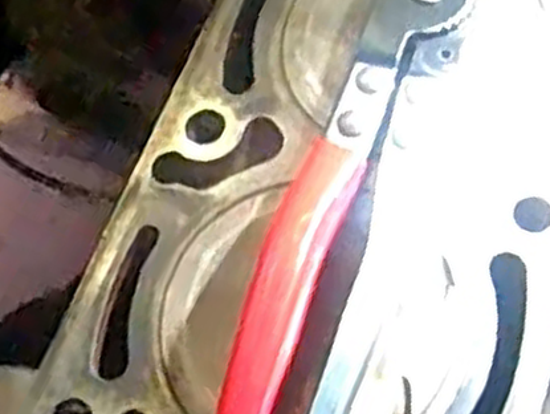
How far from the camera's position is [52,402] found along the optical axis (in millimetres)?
260

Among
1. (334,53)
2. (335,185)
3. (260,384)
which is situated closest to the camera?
(260,384)

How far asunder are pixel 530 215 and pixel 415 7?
0.07 m

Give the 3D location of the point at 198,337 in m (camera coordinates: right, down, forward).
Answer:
(-0.021, 0.036, 0.262)

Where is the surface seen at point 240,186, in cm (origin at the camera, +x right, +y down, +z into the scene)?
(-1.0, -0.6, 27.9)

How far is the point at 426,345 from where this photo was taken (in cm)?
25.0

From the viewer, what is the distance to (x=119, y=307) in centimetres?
26.9

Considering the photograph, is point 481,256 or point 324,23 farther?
point 324,23

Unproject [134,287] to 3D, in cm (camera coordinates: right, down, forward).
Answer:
(-3.9, 2.3, 27.1)

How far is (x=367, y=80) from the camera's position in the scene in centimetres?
27.5

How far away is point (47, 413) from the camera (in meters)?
0.26

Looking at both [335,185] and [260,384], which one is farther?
[335,185]

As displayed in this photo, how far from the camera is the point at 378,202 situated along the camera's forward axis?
0.863 feet

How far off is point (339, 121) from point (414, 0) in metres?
0.05

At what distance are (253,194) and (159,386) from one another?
0.06 m

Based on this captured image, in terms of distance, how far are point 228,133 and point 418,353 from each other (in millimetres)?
89

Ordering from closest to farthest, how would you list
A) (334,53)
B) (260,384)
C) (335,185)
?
(260,384) → (335,185) → (334,53)

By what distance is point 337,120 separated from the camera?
0.27 m

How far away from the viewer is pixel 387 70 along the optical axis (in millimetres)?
277

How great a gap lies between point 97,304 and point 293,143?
0.07 meters

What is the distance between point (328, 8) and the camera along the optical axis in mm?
302

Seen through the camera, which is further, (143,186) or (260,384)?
(143,186)
